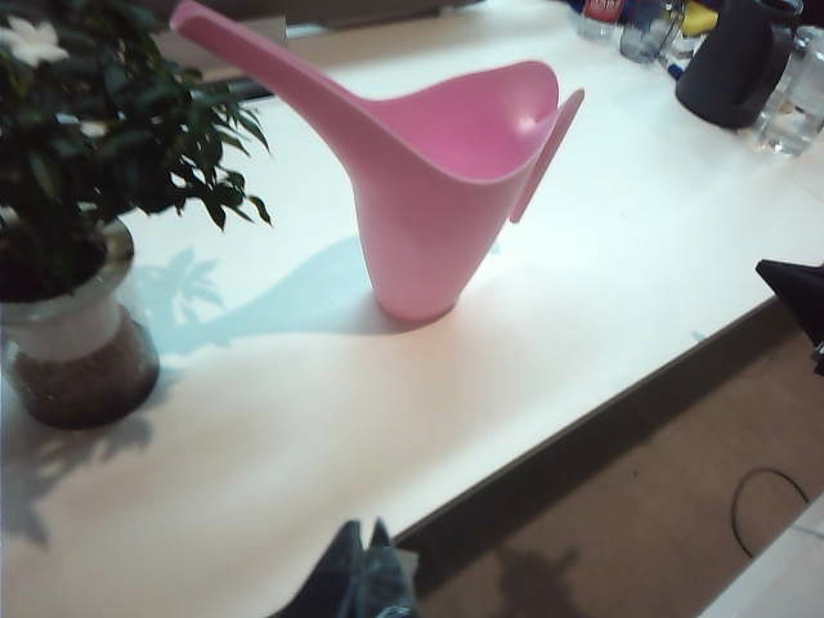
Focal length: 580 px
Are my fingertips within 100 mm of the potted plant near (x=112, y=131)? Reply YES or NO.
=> NO
